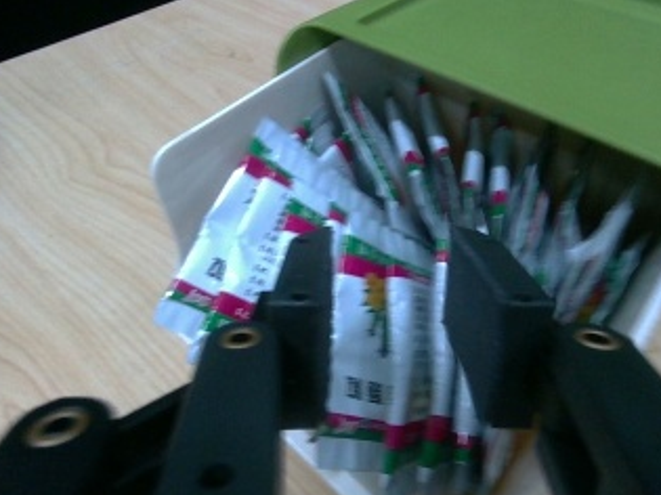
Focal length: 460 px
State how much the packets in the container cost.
I can't tell the packets' price from the photo.
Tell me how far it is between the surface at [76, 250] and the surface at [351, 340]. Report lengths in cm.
19.6 centimeters
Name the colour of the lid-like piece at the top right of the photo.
Green
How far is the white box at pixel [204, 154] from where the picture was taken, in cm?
15.4 centimeters
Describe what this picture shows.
A black two-fingered gripper reaches towards a white container with a green cover, filled with slim printed packets and resting on a light wood-grain surface.
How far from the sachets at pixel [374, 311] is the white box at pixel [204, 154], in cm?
7.7 centimeters
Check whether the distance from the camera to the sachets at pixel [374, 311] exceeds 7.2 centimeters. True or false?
true
